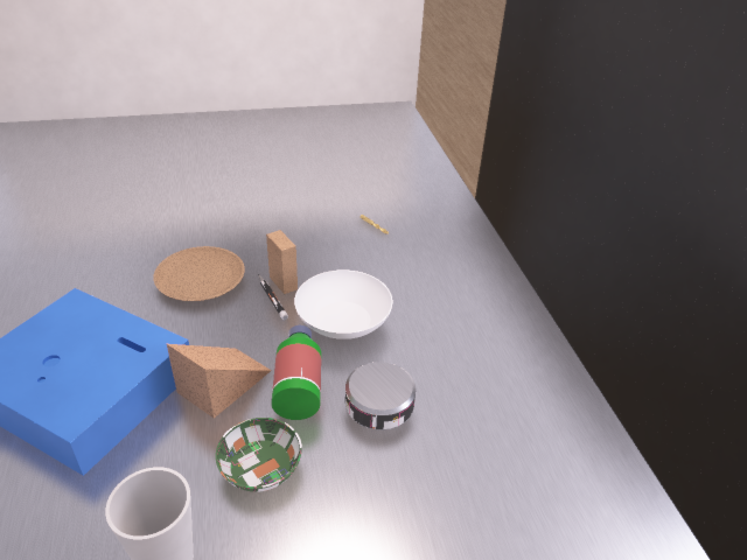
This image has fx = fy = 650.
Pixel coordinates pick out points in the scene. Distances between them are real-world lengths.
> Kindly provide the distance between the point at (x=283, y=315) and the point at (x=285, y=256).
8.4 cm.
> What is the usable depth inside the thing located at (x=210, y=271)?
1.0 cm.
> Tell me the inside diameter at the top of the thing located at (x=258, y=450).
8.9 cm.
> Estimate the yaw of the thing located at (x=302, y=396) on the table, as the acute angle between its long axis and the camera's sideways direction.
87°.
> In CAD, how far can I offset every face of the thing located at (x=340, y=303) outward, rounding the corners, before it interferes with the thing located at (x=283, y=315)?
2.3 cm.
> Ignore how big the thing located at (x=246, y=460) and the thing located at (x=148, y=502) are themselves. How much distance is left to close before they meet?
6.1 cm.
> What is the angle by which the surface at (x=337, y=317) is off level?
0°.
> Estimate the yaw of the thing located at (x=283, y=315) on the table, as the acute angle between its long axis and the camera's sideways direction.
62°.
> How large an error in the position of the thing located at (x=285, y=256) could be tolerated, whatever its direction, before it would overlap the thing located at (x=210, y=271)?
3.7 cm.
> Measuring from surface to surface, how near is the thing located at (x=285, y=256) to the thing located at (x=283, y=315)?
1.1 cm.
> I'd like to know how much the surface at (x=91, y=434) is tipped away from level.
89°.
